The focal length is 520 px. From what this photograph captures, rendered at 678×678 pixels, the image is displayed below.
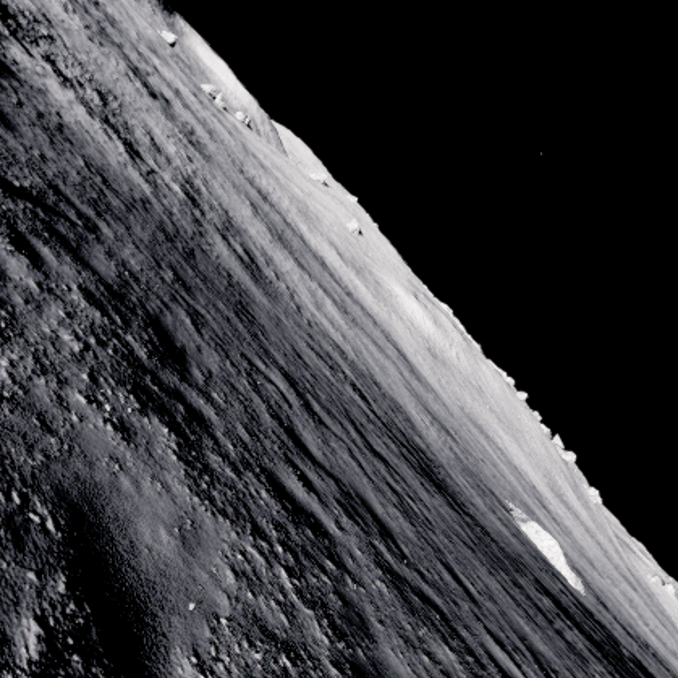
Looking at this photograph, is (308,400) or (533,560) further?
(533,560)

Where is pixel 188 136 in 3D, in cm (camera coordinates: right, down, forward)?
(-1182, -1602, 3944)

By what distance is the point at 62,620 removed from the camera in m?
2.42

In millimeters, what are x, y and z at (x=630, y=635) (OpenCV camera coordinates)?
(21603, 21594, 40524)

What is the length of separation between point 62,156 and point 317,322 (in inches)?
717

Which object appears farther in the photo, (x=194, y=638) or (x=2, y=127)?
(x=2, y=127)

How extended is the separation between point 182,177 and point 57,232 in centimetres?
2103

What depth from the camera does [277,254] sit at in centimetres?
3373

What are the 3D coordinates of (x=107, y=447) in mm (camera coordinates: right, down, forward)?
(-1577, 714, 3699)

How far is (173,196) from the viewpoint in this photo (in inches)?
806

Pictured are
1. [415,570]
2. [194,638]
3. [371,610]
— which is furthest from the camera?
[415,570]

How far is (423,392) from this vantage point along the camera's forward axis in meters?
46.9

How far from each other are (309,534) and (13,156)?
682cm

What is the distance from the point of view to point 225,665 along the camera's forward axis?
3.03 metres

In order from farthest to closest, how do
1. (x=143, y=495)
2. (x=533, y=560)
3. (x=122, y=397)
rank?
(x=533, y=560) > (x=122, y=397) > (x=143, y=495)

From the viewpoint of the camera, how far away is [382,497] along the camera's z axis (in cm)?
967

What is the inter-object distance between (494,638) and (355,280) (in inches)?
2447

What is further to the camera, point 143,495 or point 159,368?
point 159,368

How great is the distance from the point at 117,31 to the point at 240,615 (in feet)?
215

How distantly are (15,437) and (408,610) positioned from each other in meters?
4.71

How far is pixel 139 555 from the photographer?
10.3 ft

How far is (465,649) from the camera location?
6.70 meters

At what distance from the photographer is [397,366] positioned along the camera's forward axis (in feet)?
147
